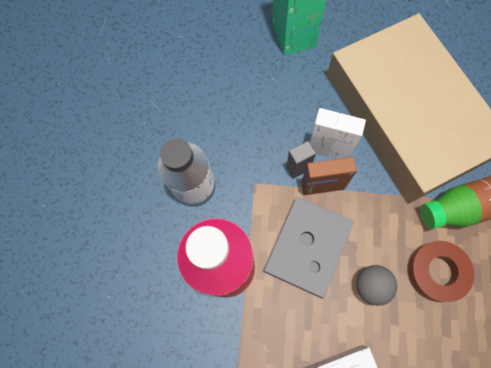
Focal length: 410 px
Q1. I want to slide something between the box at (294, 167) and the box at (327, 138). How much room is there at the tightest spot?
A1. 0.01 metres

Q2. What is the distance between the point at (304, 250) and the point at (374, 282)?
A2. 0.08 metres

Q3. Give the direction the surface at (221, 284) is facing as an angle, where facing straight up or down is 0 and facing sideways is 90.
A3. 61 deg

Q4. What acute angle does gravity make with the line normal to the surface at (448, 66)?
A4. 0 deg

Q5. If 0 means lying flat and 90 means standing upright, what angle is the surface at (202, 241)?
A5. 0 deg

